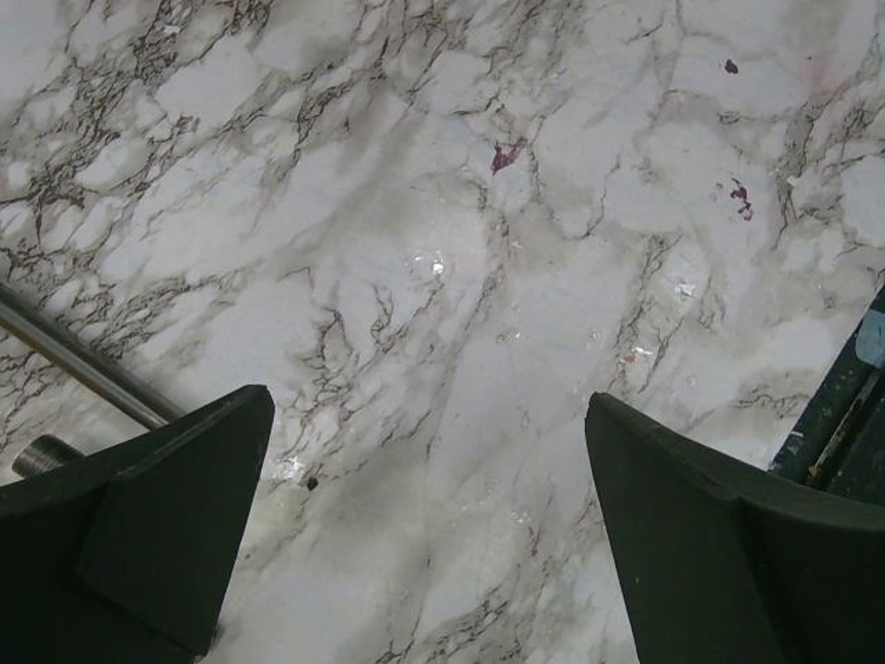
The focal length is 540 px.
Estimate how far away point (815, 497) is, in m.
0.078
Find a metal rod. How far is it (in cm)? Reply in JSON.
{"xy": [44, 335], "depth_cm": 24.2}
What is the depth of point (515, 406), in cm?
27.4
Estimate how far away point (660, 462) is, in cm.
9.5
